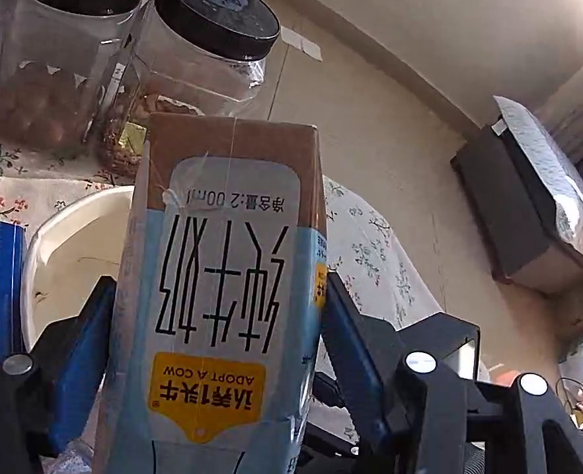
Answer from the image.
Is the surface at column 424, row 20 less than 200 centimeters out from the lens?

yes

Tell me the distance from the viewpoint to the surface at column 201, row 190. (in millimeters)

96 millimeters

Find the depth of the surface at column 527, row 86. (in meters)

1.608 meters

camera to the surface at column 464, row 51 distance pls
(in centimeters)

155.1 centimeters

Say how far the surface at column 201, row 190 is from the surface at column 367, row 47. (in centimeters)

172.4 centimeters

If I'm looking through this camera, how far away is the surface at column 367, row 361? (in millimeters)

85 millimeters

